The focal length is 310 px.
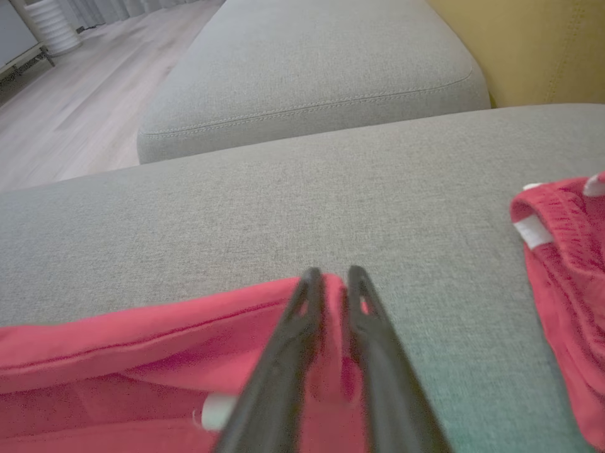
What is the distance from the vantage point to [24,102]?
6.559 ft

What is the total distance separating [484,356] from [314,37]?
543 mm

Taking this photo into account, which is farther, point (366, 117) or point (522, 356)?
point (366, 117)

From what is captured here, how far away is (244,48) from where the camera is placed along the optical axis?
1.829ft

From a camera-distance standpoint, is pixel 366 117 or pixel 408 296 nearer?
pixel 408 296

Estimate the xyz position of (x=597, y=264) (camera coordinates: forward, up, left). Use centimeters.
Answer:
(13.0, -1.7, -13.8)

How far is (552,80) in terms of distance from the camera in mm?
374

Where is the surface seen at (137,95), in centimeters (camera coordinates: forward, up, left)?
(161.3, 63.2, 79.6)

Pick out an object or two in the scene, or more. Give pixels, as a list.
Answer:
- hem (114,342)

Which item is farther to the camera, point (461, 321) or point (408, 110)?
point (408, 110)

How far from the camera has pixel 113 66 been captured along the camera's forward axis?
6.835 feet

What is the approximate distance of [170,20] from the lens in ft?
8.870

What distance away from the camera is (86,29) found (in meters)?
3.268

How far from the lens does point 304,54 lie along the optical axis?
496 millimetres

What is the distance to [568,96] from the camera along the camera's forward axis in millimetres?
370

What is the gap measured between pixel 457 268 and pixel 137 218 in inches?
9.49

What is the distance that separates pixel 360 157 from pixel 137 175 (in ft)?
0.745

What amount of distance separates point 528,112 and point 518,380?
27.2 cm
